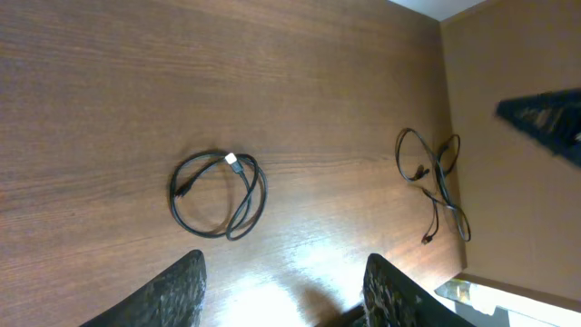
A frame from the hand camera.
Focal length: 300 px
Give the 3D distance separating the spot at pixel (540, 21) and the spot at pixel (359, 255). 77.6 cm
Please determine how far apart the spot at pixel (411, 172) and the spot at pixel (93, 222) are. 71.3 cm
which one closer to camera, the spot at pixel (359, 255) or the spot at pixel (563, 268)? The spot at pixel (359, 255)
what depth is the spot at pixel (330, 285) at 59.2 cm
